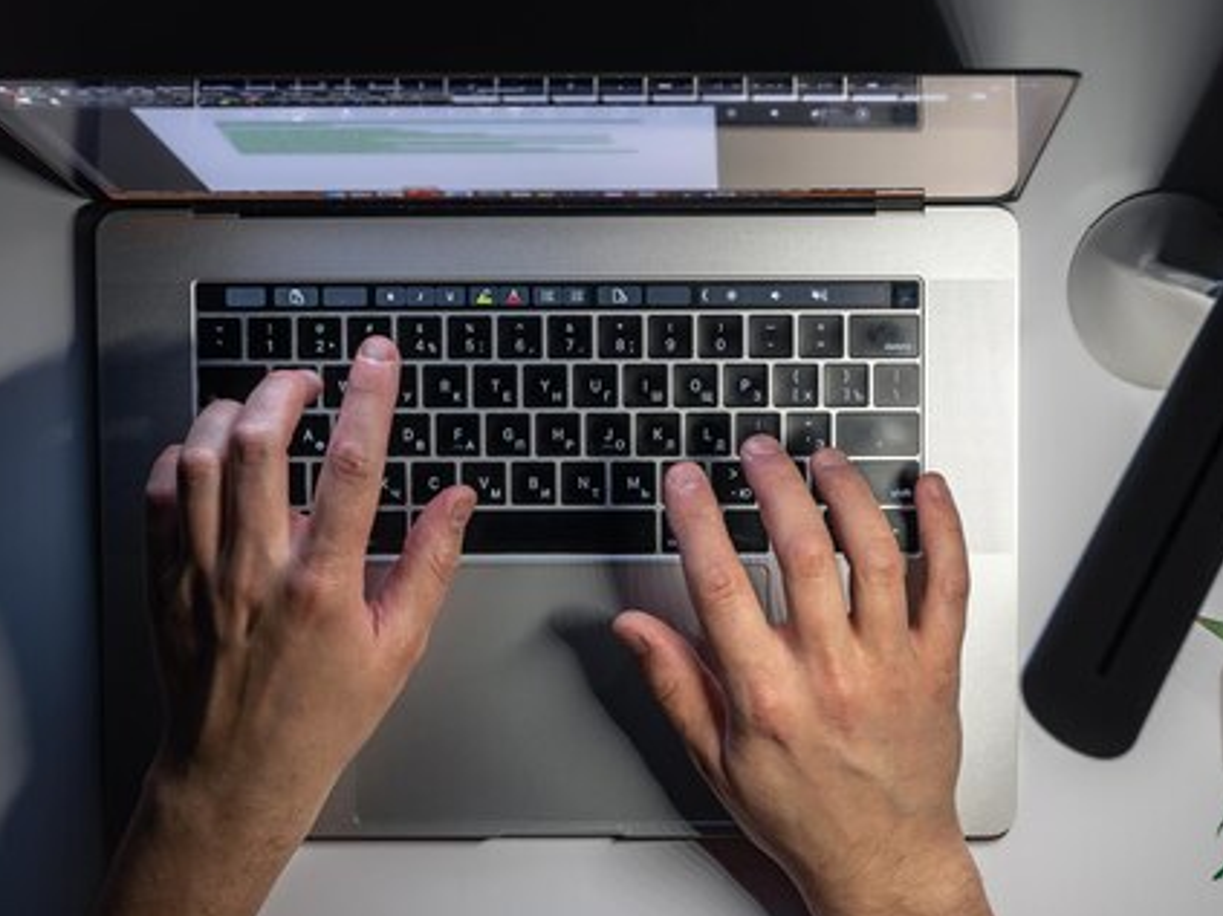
Operator: Estimate the true distance between the black keyboard key seen at (562, 533) and the laptop screen seen at (539, 134). Answer in a sentence.
Robot: Going straight from the black keyboard key seen at (562, 533) to the laptop screen seen at (539, 134) covers 147 mm.
Operator: If I'm looking through this camera, how far away is the laptop? Answer in a sentence.
Robot: The camera sees the laptop at a depth of 633 mm.
Operator: The desk lamp: less than 1000 mm from camera? Return a boolean.
Robot: true
